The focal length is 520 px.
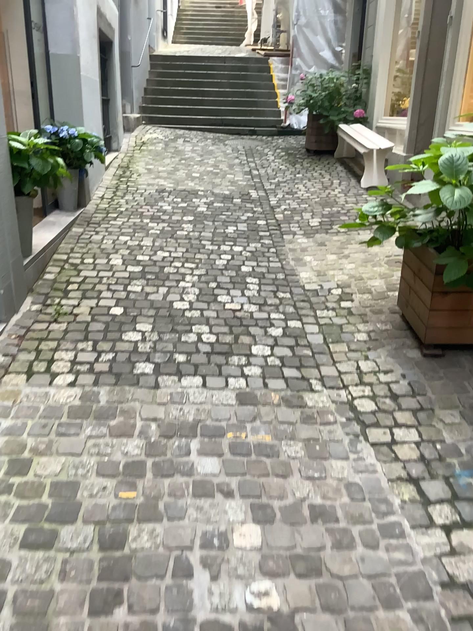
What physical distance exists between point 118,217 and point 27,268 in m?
1.63

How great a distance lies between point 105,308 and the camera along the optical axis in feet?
10.2

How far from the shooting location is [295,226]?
15.3ft

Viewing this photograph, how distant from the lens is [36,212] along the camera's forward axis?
4637 mm

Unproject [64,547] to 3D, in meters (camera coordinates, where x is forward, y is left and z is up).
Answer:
(1.59, 0.52, -0.73)

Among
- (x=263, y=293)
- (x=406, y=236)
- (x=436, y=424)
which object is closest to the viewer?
(x=436, y=424)

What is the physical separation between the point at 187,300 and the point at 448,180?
65.9 inches

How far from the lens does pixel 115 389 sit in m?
2.37

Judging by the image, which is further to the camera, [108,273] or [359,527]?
[108,273]

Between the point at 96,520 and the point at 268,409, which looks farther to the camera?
the point at 268,409

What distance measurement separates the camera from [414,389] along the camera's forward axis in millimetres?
2479

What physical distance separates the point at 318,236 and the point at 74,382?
8.80 ft

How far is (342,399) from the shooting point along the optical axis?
7.97 feet

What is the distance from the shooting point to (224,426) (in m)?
2.18

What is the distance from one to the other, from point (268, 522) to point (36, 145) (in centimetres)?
238

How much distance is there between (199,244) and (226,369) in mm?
1814

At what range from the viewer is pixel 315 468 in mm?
1999

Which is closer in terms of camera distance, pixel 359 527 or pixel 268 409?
pixel 359 527

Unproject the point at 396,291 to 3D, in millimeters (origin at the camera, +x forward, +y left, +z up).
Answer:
(3123, -963, 106)

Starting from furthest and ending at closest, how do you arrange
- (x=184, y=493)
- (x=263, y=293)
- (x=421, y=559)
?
1. (x=263, y=293)
2. (x=184, y=493)
3. (x=421, y=559)

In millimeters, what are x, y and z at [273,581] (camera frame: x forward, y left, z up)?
(1543, -112, -806)

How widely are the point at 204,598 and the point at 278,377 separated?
48.5 inches

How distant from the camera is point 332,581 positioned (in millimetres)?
1565
